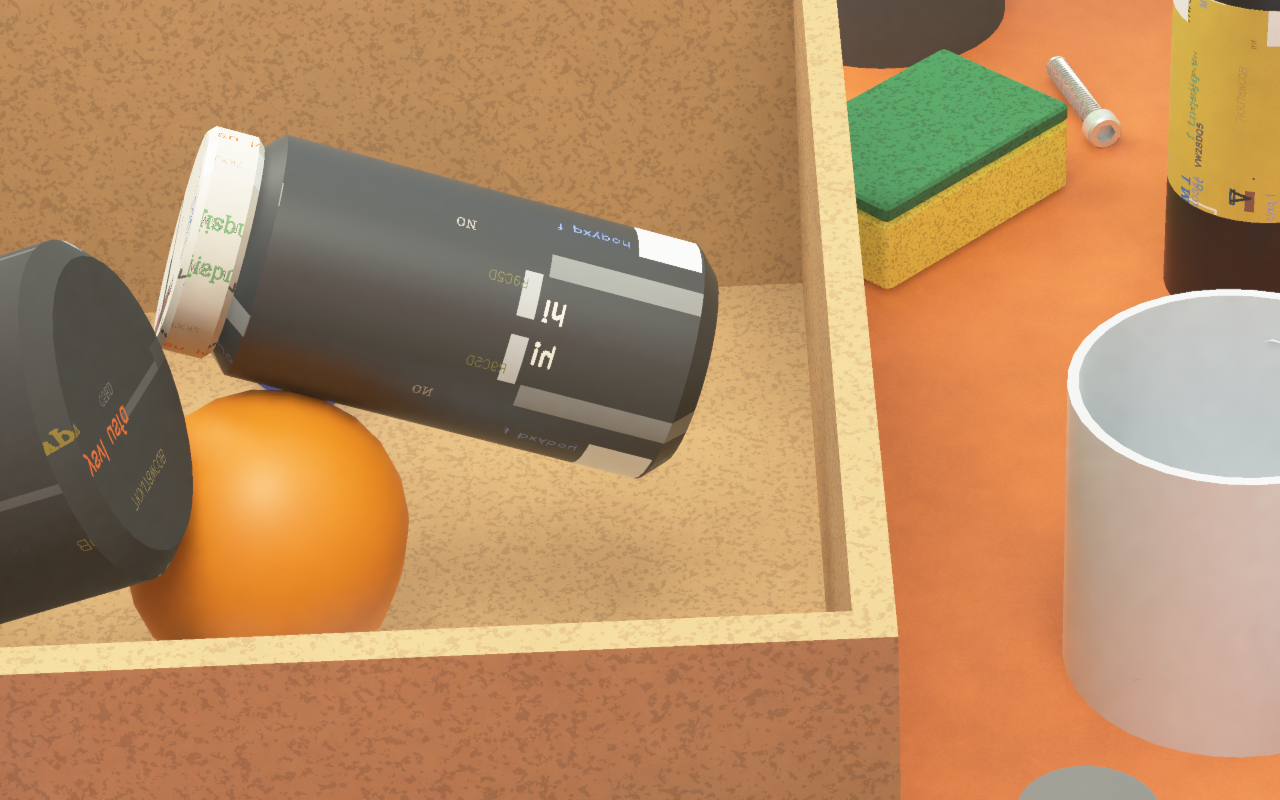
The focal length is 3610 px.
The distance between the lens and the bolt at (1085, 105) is 124.7 cm.
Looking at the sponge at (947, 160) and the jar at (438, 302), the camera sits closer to the jar.
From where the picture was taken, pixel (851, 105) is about 120.9 cm away.
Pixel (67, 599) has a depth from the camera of 88.7 cm.
